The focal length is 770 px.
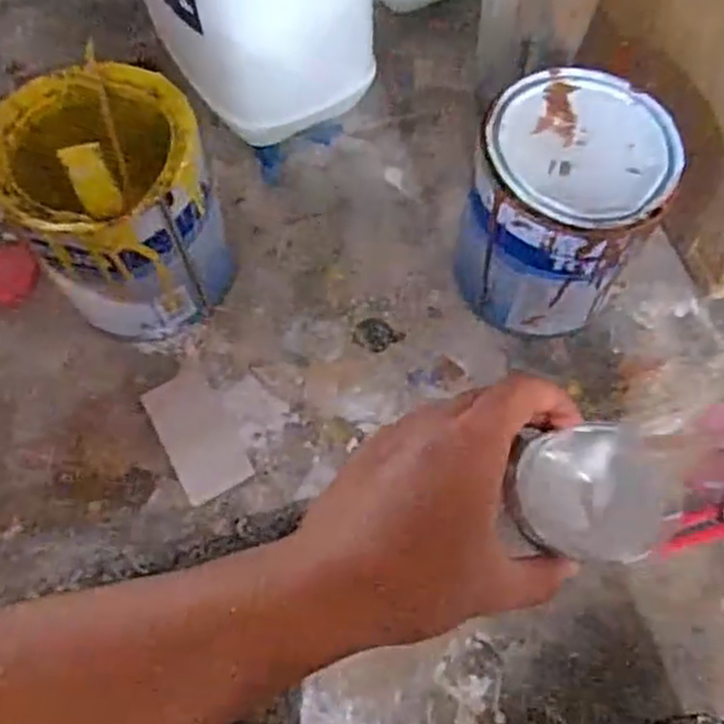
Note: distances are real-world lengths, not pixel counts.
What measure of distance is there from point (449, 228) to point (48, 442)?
28.8cm

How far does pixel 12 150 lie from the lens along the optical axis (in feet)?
1.361

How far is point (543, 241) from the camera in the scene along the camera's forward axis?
0.392 m

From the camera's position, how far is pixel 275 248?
52.9 cm

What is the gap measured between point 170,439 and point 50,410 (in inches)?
3.10

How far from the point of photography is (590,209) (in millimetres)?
387

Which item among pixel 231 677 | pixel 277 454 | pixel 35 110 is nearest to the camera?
pixel 231 677

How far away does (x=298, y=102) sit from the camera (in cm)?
52.1

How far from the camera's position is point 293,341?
1.639 feet

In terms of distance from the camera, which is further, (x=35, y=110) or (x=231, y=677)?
(x=35, y=110)

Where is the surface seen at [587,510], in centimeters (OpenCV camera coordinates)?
(11.0, 7.2, 37.8)

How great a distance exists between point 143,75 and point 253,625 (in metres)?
0.293

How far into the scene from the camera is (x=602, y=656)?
0.697 m

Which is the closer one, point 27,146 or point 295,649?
point 295,649

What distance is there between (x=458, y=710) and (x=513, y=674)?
0.188 feet

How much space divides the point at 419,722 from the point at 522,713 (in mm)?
91

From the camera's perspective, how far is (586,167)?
1.310 feet

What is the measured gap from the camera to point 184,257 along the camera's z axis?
0.440m

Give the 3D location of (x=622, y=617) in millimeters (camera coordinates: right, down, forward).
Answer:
(237, 232, 706)

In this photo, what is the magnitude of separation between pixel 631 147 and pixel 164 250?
0.846ft

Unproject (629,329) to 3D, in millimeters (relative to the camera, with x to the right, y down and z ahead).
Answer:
(174, -21, 495)

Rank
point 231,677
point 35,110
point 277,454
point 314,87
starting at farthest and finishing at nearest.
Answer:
point 314,87, point 277,454, point 35,110, point 231,677

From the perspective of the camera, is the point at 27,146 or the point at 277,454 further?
the point at 277,454
